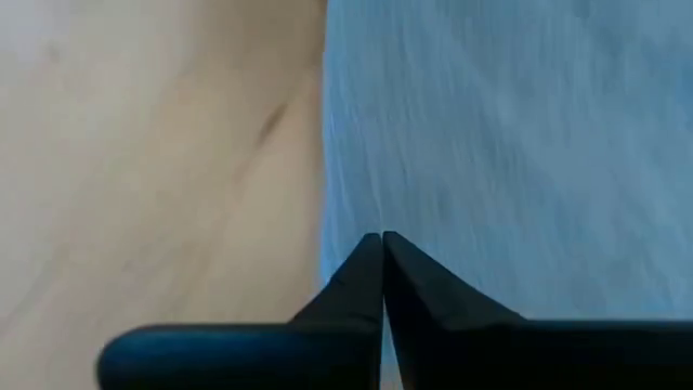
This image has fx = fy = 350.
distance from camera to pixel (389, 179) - 5.6 inches
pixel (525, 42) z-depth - 6.5 inches
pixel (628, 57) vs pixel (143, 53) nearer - pixel (143, 53)
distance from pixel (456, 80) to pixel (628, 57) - 3.6 inches
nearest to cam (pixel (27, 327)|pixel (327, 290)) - pixel (327, 290)
